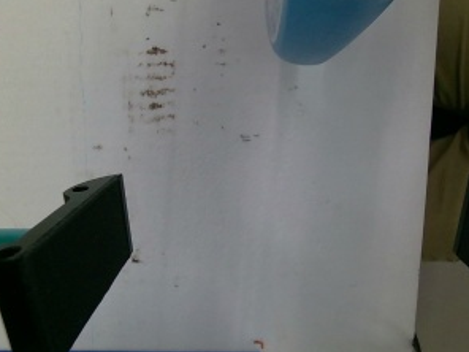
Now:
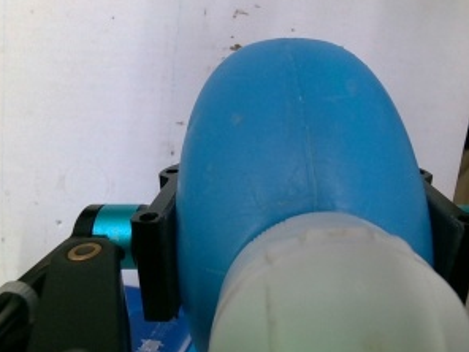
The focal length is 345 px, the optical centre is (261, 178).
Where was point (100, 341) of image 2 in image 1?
on the gripper
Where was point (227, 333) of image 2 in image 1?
moved
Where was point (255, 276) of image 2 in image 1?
moved
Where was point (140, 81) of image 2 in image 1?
[41, 102]
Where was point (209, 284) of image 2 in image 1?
moved
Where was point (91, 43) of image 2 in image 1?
out of view
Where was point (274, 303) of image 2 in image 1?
moved
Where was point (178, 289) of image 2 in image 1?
on the gripper
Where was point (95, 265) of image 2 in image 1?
on the gripper
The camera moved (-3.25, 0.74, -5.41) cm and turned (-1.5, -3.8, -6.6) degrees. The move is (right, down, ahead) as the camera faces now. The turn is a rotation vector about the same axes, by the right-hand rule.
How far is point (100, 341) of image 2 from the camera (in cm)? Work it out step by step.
In image 1: it moves with the camera, so can't triangulate
Depth ~ 5.2 cm
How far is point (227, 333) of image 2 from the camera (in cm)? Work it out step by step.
In image 1: it moved, so can't triangulate
Depth ~ 5.5 cm
